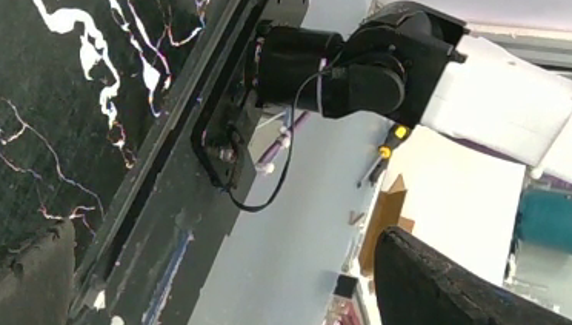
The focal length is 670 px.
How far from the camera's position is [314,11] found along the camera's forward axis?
2.066ft

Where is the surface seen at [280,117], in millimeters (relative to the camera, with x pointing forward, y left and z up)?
(586, 6, 39)

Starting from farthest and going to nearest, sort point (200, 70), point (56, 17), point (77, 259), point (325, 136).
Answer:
1. point (325, 136)
2. point (200, 70)
3. point (77, 259)
4. point (56, 17)

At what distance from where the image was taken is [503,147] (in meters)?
0.454

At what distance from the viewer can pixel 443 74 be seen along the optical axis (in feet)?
1.458

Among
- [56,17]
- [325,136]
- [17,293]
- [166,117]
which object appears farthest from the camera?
[325,136]

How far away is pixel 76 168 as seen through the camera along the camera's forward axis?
13.39 inches

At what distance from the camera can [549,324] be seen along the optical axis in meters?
0.092

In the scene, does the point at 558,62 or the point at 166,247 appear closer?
the point at 166,247

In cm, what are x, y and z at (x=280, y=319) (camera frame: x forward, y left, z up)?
(71.1, 0.7, -16.6)

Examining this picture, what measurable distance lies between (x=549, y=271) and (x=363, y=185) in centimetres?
193.0

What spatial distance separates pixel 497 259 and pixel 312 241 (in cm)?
191.5

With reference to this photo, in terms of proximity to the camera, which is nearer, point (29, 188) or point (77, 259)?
point (29, 188)

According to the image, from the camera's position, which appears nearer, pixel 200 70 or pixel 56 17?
pixel 56 17

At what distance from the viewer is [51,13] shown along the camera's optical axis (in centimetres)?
30.2

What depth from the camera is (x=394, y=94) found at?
0.449 m

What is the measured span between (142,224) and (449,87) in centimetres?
21.9

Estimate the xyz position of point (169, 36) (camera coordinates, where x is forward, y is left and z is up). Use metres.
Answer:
(0.403, 0.072, 0.077)

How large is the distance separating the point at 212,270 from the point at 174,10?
0.216m

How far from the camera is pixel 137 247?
0.415m

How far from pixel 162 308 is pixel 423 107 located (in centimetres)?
22.5

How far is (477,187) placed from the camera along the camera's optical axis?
266.8cm

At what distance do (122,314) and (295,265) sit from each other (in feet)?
1.111
